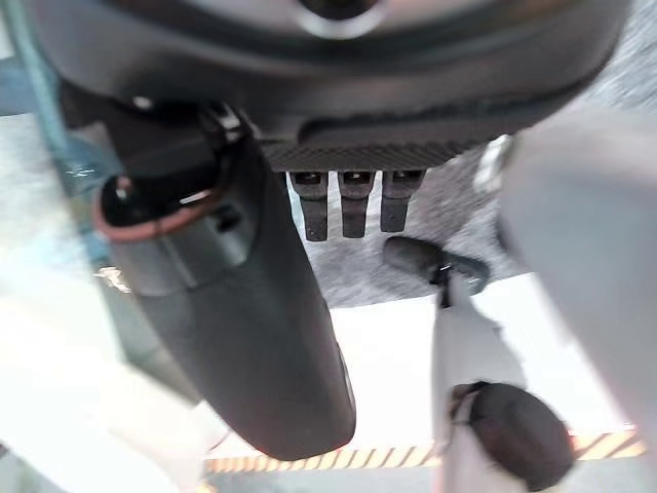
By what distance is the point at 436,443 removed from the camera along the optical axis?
0.302 meters

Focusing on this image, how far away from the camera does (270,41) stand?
1.72 inches

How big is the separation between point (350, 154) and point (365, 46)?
29mm

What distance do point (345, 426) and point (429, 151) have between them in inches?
3.44

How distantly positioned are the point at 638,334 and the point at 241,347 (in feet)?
0.467

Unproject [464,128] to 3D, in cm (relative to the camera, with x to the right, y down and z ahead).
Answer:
(2.7, -2.4, 6.0)

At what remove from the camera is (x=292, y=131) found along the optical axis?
61 mm

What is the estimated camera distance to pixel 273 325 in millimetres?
72

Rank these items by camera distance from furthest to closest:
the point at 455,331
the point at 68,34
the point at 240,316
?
the point at 455,331, the point at 240,316, the point at 68,34

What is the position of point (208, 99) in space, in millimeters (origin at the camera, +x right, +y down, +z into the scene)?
(-20, -26, 52)

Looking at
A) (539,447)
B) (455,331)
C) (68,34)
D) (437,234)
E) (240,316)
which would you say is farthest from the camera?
(437,234)

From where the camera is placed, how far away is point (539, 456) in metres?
0.256

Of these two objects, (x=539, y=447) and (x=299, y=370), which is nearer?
(x=299, y=370)

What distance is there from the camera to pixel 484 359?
35.4 cm

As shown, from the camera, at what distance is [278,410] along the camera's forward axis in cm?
8.3

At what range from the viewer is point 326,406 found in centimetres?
9.1

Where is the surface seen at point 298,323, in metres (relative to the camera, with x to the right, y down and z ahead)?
(-0.007, 0.016, 0.077)

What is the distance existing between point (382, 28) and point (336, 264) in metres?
0.658

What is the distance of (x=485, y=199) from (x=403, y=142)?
1.781ft

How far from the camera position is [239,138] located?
59 millimetres

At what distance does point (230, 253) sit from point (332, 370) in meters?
0.052

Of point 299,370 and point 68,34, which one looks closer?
point 68,34

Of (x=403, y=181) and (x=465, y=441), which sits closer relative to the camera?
(x=403, y=181)
